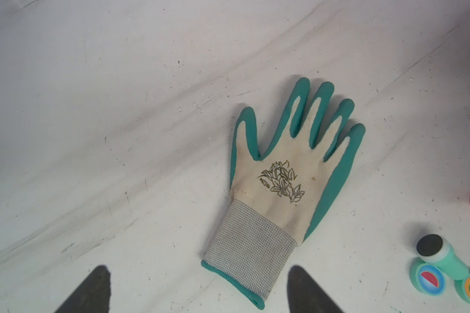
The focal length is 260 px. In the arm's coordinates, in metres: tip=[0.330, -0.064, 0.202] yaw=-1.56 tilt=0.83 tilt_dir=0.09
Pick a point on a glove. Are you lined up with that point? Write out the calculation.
Glove: pixel (288, 183)
Going straight down, the gripper lands at: (218, 255)
Error right in the picture: about 0.075 m
Error up in the picture: about 0.064 m
Picture right, in the arm's axes = (cos(yaw), sin(yaw)) = (cos(-1.56), sin(-1.56)) = (0.011, -1.000)
Picture up, in the arm's axes = (-sin(yaw), cos(yaw)) = (1.000, 0.011)
Move = error right * picture right + error up * picture up = 0.075 * (0.011, -1.000) + 0.064 * (1.000, 0.011) = (0.065, -0.074) m
Target = tip + move = (0.330, -0.064) + (0.065, -0.074) = (0.395, -0.138) m
Distance to move = sqrt(0.065^2 + (-0.074)^2) = 0.098 m
Lined up (within 0.02 m)? 0.098 >= 0.02, so no
